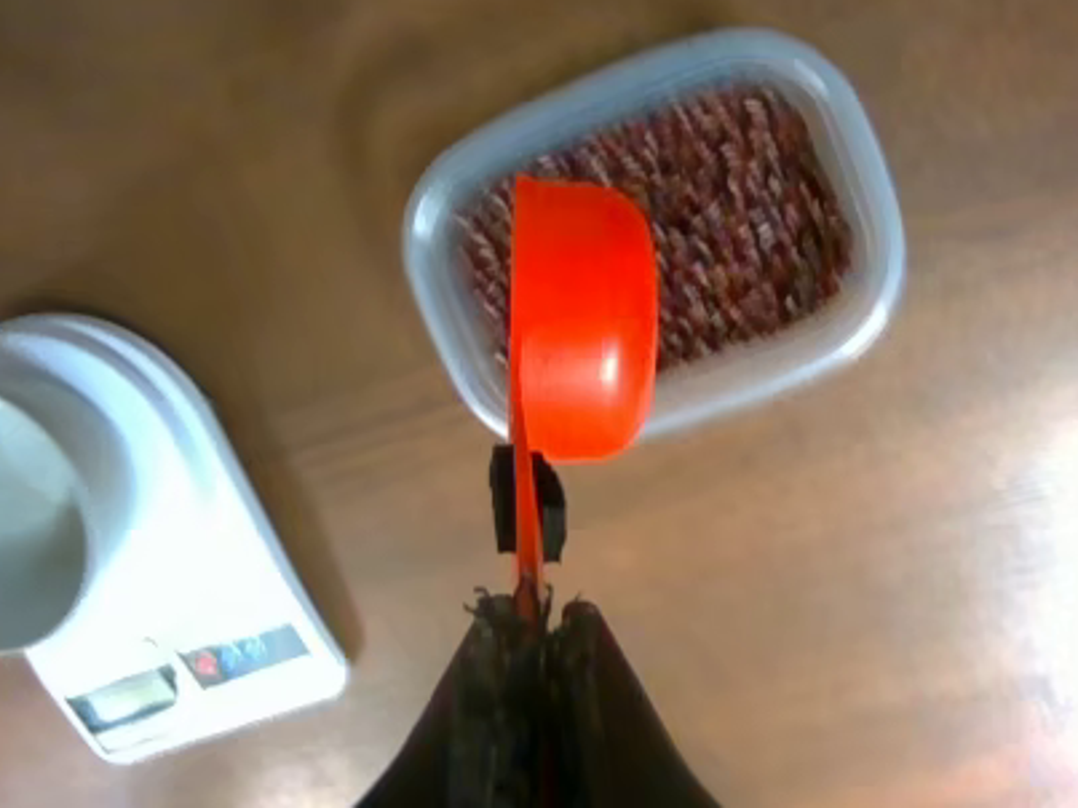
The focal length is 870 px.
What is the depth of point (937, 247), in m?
0.347
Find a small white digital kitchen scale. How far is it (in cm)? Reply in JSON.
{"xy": [193, 648], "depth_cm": 42.0}
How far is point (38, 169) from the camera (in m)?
0.405
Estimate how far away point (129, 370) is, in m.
0.383
